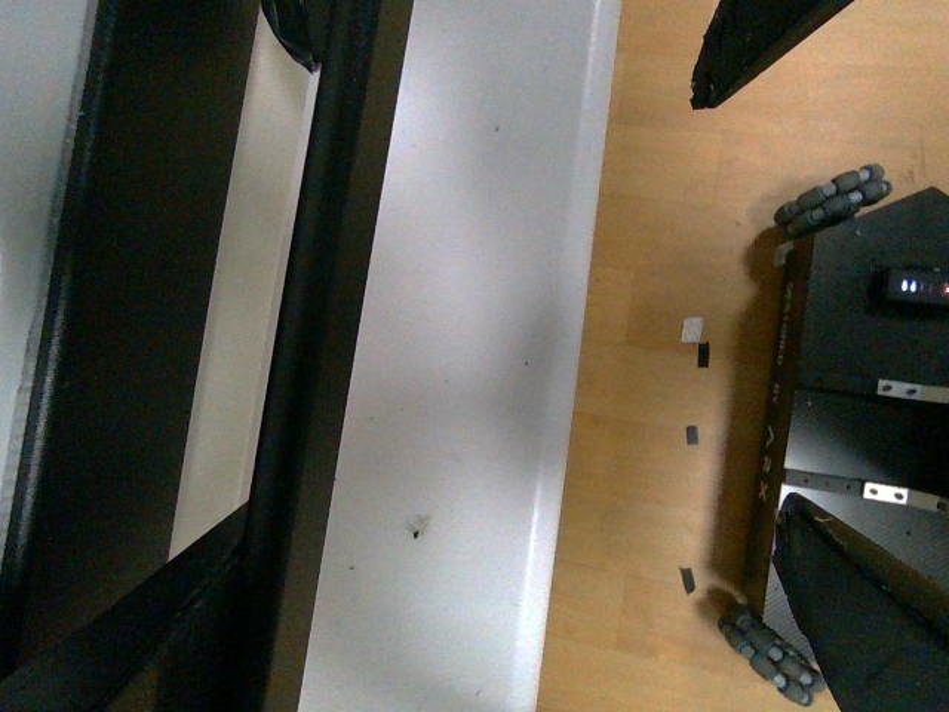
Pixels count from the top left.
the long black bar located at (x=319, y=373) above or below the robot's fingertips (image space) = above
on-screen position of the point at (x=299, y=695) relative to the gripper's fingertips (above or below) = below
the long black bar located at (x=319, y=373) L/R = left
